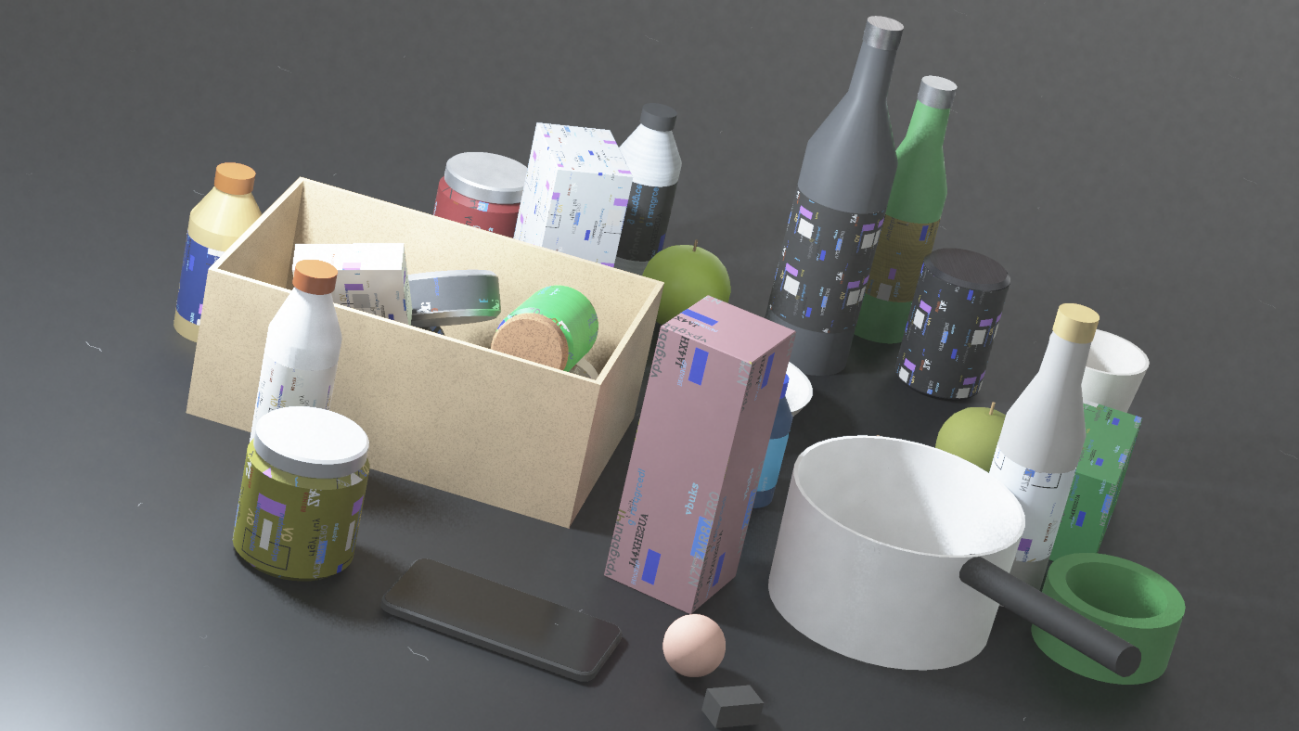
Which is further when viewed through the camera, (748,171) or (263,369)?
(748,171)

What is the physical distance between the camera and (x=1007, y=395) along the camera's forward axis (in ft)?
8.599

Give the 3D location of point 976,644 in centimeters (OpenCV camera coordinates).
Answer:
(23.3, 19.9, 221.1)

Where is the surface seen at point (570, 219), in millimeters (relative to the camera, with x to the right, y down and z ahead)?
(-62, -115, 2433)

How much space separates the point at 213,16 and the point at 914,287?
31.52 inches

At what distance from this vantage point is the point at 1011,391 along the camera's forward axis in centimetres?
263.1

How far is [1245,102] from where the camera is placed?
3.420 m

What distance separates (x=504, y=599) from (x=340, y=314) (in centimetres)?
25.4

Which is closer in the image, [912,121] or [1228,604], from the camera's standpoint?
[1228,604]

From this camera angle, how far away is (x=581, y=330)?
231.7cm

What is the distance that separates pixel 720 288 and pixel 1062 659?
500 mm

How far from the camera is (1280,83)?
11.497 feet

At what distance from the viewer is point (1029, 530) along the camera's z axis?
7.432ft

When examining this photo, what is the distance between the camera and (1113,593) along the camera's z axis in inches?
90.33

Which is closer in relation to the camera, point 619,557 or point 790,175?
point 619,557

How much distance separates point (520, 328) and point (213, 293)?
0.225 meters

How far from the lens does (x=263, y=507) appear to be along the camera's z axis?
210.0cm

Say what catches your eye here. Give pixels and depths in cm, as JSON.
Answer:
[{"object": "bottle", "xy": [649, 187], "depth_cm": 264.4}, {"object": "box", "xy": [699, 453], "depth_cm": 214.5}]
